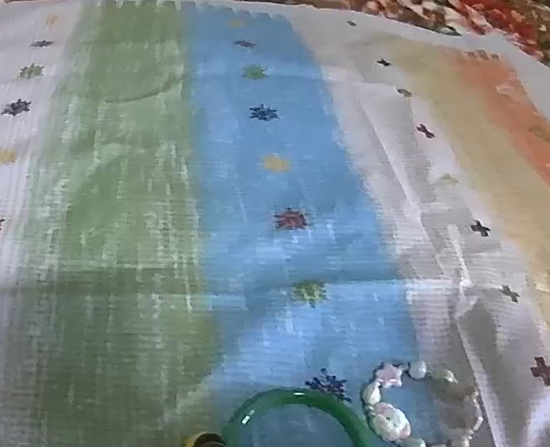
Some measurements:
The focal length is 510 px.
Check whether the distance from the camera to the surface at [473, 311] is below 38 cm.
Yes
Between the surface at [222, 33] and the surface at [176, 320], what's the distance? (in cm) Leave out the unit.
33.5
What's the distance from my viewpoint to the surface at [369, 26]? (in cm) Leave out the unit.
58.7
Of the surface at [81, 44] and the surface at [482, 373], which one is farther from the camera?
surface at [81, 44]
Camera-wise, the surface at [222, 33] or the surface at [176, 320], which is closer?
surface at [176, 320]
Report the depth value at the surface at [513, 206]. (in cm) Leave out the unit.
38.5
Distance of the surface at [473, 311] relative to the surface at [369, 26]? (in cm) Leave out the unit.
41.4
